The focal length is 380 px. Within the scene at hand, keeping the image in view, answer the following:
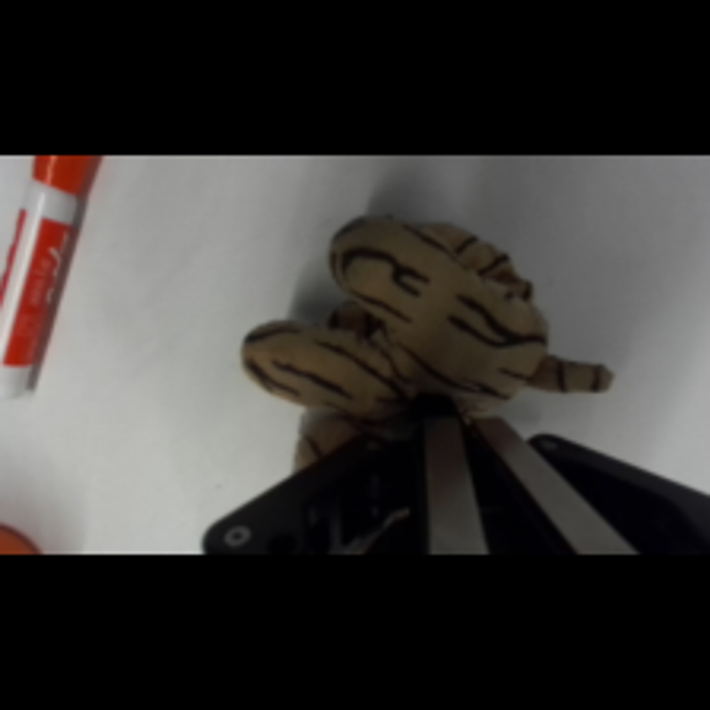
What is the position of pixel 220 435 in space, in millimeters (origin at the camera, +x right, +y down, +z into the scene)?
(-64, 36, 180)

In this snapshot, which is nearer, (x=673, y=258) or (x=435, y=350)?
(x=435, y=350)

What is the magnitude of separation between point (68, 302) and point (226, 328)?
7.1 cm

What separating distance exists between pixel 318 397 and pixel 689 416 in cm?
17.3

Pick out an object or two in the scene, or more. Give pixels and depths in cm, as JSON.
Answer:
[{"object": "tiger", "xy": [416, 324], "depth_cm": 11.8}, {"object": "red-and-white marker", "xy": [45, 261], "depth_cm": 15.6}]

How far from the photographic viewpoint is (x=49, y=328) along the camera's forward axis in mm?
172

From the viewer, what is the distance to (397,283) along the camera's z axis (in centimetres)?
11.6

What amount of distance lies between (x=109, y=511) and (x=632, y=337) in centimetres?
25.8

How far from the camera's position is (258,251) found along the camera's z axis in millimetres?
165

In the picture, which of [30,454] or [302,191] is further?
[30,454]

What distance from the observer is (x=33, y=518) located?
7.40 inches

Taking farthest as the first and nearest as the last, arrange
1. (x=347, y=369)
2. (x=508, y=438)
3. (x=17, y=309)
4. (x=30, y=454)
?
(x=30, y=454) → (x=17, y=309) → (x=347, y=369) → (x=508, y=438)

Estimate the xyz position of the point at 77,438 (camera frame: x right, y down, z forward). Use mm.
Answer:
(-131, 37, 181)

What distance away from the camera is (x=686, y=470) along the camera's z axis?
0.593 ft

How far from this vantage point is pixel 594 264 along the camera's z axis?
165 mm

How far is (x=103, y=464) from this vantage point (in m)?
0.183

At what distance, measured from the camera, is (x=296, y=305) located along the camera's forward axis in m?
0.169

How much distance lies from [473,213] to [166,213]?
0.429 ft
